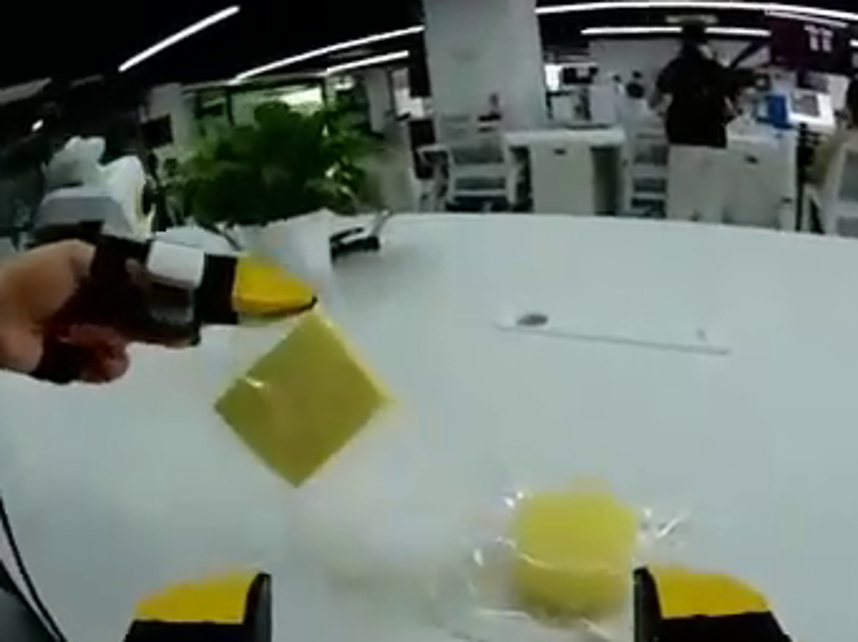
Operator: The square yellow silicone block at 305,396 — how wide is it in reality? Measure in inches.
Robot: roughly 3.1 inches
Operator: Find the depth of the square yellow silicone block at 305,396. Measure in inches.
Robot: roughly 11.3 inches
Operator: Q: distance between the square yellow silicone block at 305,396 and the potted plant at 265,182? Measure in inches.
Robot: roughly 23.1 inches
